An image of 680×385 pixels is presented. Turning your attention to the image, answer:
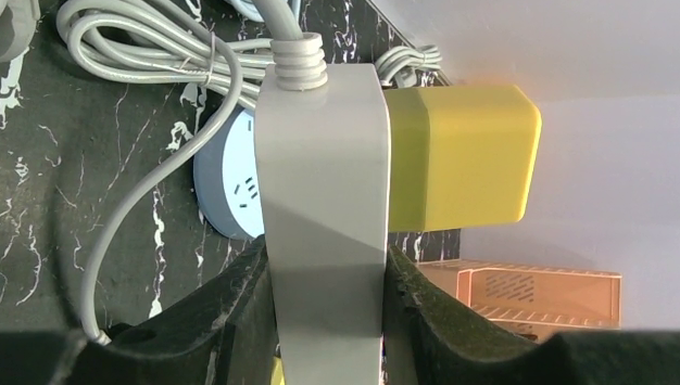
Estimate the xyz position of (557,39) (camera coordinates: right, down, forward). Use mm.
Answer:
(318, -223, 681)

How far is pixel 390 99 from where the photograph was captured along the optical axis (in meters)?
0.135

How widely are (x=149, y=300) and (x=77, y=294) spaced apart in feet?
0.162

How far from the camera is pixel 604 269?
850 millimetres

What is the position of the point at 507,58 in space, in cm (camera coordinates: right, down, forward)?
(27.1, -21.8, 75.7)

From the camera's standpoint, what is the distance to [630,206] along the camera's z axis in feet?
2.775

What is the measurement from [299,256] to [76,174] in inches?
7.74

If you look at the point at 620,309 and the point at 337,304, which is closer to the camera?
the point at 337,304

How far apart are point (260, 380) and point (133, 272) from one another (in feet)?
0.722

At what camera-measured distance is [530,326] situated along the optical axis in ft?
2.562

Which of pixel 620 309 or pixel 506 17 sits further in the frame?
pixel 620 309

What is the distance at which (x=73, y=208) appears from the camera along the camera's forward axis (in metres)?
0.258

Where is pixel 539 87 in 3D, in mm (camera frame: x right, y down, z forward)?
(371, -196, 871)

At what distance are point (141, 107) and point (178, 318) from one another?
24.7 cm

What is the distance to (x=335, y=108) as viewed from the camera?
107mm

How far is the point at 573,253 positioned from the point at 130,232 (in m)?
0.822

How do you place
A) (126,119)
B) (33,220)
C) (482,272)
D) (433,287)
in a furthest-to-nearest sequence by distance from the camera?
(482,272), (126,119), (33,220), (433,287)

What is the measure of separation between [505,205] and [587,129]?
2.873 feet

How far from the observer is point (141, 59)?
270 millimetres

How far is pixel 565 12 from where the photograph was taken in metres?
0.608

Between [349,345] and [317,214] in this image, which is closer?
[317,214]

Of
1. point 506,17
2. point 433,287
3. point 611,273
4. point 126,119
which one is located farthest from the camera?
point 611,273

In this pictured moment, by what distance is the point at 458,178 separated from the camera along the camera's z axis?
135 mm
